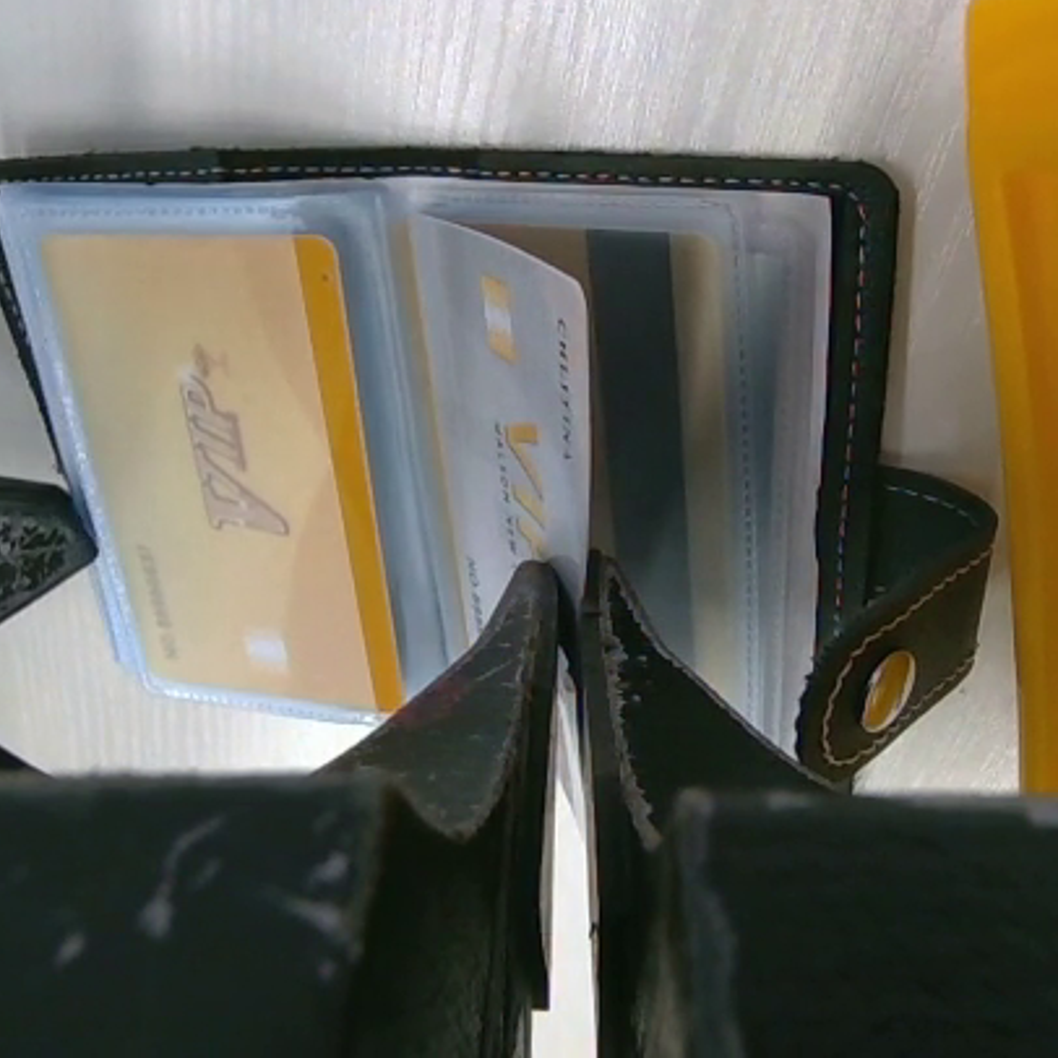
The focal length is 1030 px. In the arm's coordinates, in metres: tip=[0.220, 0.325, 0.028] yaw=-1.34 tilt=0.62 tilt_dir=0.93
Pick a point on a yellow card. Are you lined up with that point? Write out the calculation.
Yellow card: pixel (207, 342)
Going straight down, the gripper lands at: (603, 553)
Offset right in the picture ≈ -0.068 m
Offset up in the picture ≈ 0.026 m
Picture right, in the arm's axes = (cos(yaw), sin(yaw)) = (cos(-1.34), sin(-1.34)) = (0.229, -0.973)
Picture up, in the arm's axes = (-sin(yaw), cos(yaw)) = (0.973, 0.229)
Move = offset right × picture right + offset up × picture up = -0.068 × (0.229, -0.973) + 0.026 × (0.973, 0.229) = (0.010, 0.072) m
New position = tip + move = (0.220, 0.325) + (0.010, 0.072) = (0.230, 0.397) m
Distance to move = √(0.010² + 0.072²) = 0.073 m
Lined up (within 0.02 m)? 0.073 ≥ 0.02, so no
